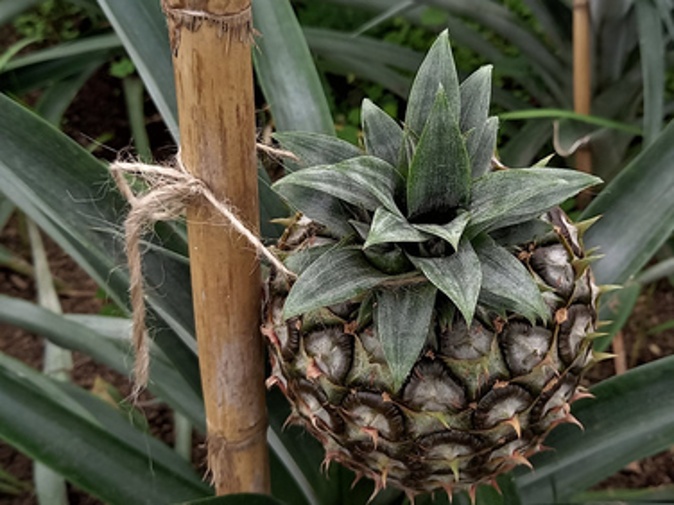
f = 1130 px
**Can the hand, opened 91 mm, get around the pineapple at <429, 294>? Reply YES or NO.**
NO

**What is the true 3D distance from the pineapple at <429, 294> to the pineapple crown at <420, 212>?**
around 31 mm

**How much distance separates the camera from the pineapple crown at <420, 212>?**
around 415 mm

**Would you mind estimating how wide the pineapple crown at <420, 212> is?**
around 106 mm

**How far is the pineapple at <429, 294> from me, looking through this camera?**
around 407 mm

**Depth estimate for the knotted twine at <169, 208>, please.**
around 403 mm

